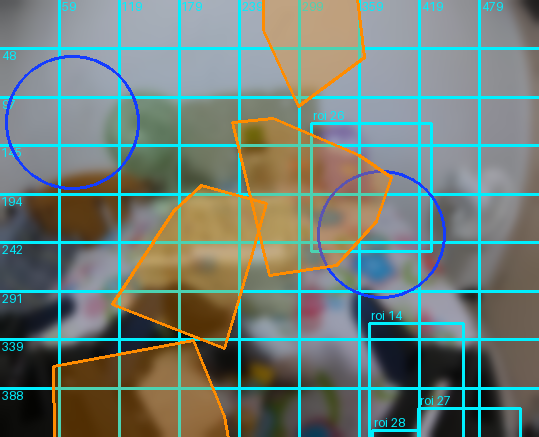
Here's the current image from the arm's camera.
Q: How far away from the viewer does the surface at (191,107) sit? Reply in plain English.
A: The camera is separated from the surface at (191,107) by 60.7 cm.
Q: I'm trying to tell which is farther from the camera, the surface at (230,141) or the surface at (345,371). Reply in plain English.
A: Of the surface at (230,141) and the surface at (345,371), the camera is farther from the surface at (230,141).
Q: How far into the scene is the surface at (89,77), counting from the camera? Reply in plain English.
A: Seen from the camera, the surface at (89,77) lies at a depth of 52.5 cm.
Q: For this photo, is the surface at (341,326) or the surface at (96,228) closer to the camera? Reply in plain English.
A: Of the two, the surface at (341,326) and the surface at (96,228), the one nearest the camera is the surface at (341,326).
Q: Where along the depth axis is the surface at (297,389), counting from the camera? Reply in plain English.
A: Relative to the camera, the surface at (297,389) sits at a depth of 17.8 cm.
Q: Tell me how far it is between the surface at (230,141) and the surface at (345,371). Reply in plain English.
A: The segment joining the surface at (230,141) and the surface at (345,371) has a length of 63.8 cm.
